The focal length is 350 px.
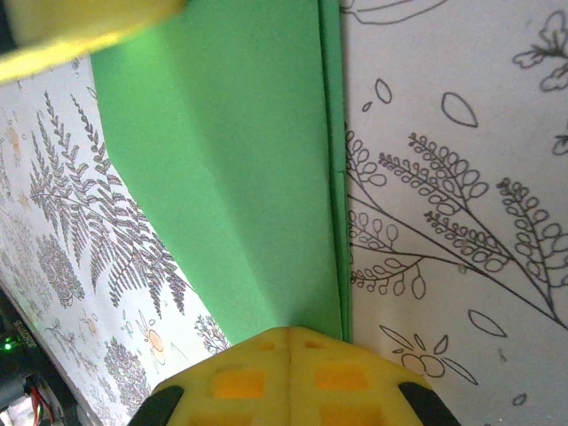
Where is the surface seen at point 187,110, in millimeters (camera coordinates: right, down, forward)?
(-27, -27, 93)

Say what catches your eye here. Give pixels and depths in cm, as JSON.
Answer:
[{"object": "long layered paper", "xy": [230, 168], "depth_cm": 8.8}]

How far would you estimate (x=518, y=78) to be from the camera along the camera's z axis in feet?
0.16

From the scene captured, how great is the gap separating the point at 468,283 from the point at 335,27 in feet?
0.17

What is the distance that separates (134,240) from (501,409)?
0.422 feet

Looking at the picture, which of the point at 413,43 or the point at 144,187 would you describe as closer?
the point at 413,43

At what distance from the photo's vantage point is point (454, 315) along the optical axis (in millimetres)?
64

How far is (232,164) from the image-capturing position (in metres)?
0.09

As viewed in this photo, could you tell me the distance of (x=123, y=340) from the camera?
17.8 cm

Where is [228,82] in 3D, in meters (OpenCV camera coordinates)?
(-0.013, -0.030, 0.080)

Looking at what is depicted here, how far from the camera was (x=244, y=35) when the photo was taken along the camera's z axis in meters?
0.07

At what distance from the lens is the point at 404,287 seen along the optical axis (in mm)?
69

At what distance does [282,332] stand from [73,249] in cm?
15.7

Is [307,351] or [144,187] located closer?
[307,351]

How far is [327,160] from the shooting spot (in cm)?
7.1

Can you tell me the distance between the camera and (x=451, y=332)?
0.07 m

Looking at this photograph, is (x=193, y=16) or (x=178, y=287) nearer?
(x=193, y=16)

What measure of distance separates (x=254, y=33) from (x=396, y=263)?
0.06m
